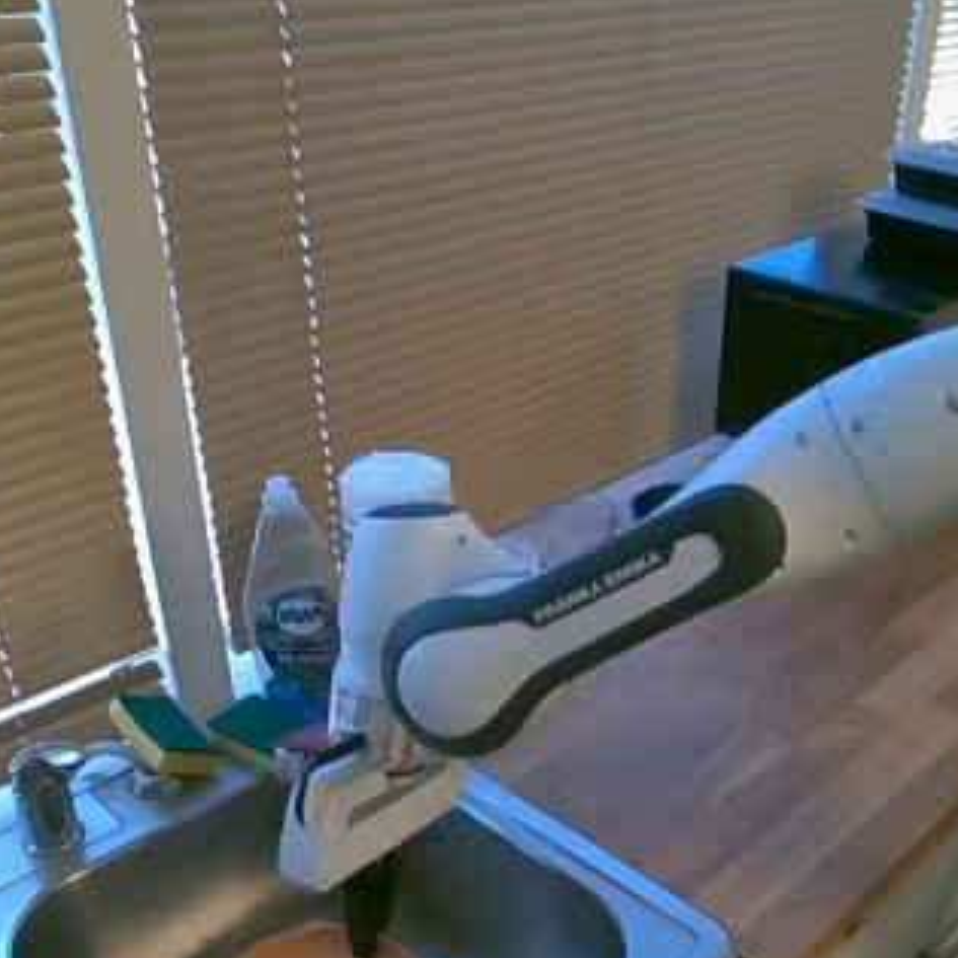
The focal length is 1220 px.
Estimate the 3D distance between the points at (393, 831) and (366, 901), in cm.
5.9
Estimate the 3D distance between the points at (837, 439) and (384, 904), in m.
0.485
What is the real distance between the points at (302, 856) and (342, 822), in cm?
3.4
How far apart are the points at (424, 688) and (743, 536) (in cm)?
20.7
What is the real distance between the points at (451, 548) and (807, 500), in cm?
24.5
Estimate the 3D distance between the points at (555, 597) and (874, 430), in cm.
20.4
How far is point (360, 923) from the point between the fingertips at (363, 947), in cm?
3.0
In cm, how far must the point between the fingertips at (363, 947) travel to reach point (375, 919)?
3.3
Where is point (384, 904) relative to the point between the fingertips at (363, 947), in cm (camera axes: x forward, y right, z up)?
-1.0, 1.7, 3.5
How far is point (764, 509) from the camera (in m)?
0.689
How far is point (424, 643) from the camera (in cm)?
73.0
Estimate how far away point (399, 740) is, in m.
0.848
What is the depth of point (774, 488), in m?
0.698
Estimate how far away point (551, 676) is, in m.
0.719
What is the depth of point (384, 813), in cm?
87.8
